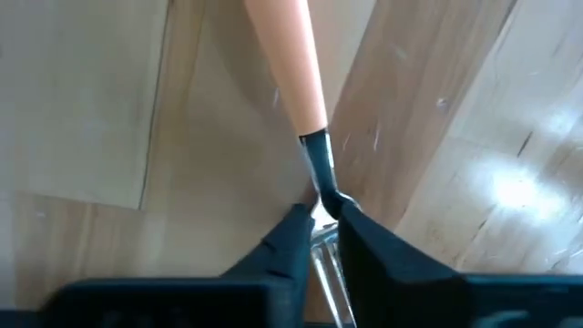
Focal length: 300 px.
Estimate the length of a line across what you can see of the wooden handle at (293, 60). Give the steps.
True size ≈ 1.2 cm
Edge pixels: (271, 69), (315, 52)
Size in the image = √((315 - 271)² + (69 - 52)²) = 47 px
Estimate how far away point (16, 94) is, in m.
0.067
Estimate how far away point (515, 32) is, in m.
0.088
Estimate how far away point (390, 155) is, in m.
0.099
